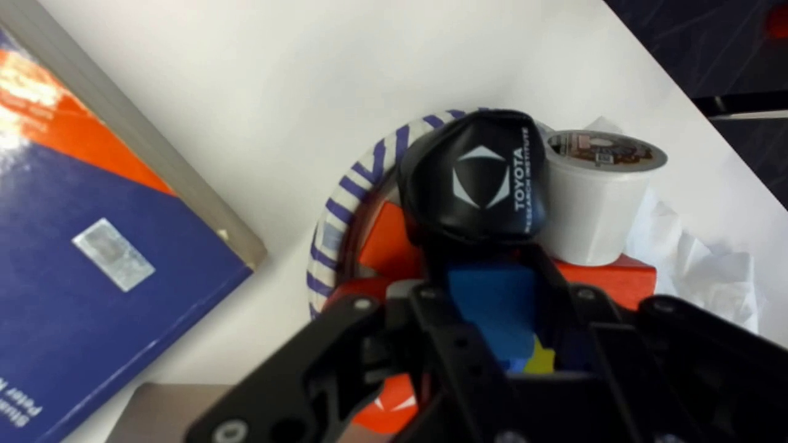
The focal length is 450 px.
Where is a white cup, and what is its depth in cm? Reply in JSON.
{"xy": [603, 163], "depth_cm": 16.8}
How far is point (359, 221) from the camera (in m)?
0.17
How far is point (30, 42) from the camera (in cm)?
15.2
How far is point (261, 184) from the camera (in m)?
0.22
